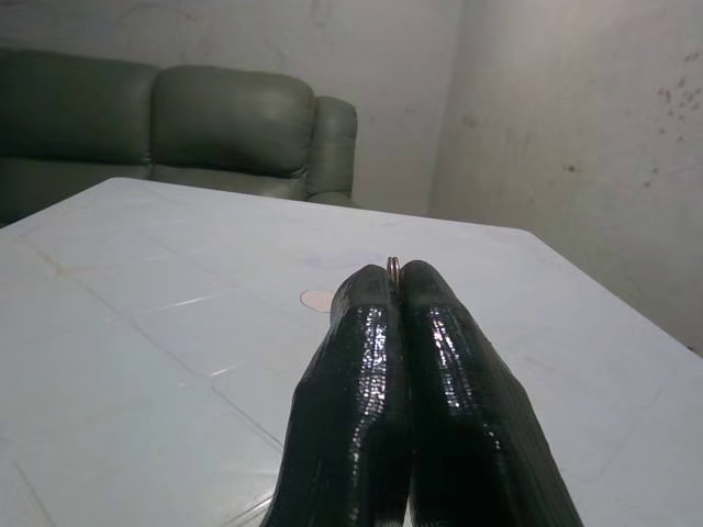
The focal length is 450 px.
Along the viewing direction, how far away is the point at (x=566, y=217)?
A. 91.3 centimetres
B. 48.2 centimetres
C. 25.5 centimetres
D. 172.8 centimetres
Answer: A.
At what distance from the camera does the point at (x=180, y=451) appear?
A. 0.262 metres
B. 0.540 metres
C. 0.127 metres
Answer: A.
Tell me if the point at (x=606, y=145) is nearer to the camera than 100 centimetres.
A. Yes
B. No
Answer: A.
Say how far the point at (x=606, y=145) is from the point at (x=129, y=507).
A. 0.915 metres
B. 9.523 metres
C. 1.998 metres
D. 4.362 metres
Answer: A.
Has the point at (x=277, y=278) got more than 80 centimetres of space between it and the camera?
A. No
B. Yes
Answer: A.
